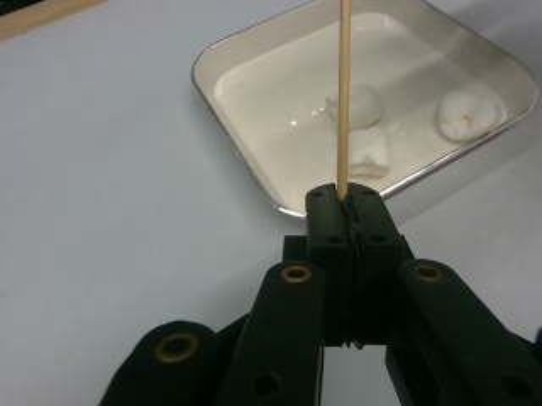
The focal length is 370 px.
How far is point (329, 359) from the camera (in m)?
0.143
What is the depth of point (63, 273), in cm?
17.7
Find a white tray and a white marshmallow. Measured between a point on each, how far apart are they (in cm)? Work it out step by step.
White tray: at (266, 71), depth ≈ 23.7 cm
White marshmallow: at (468, 112), depth ≈ 18.3 cm
Offset in the image plane ≈ 11.3 cm
Depth offset = 23.7 − 18.3 = 5.4 cm
Straight-line distance = √(offset in the image plane² + depth offset²) = √(11.3² + 5.4²) = 12.5 cm
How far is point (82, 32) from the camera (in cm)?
29.2
